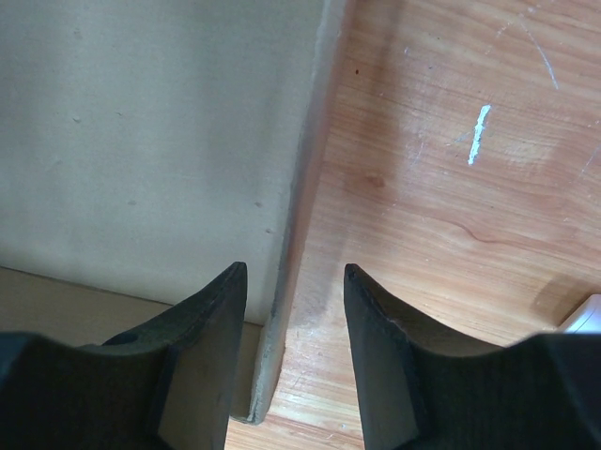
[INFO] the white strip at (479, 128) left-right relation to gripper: right
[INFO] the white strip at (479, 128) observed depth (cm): 16
